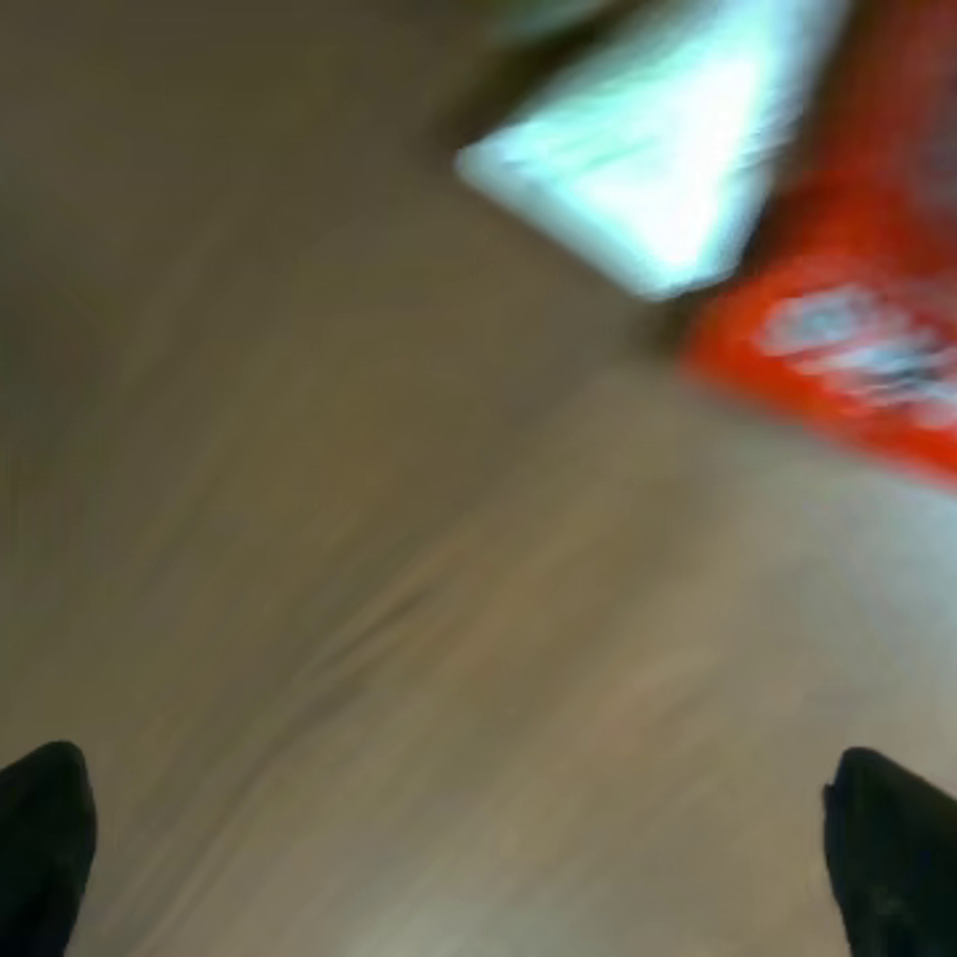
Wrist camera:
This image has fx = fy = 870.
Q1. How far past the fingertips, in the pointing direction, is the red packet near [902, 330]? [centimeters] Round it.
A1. ~18 centimeters

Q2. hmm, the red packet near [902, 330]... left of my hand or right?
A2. right

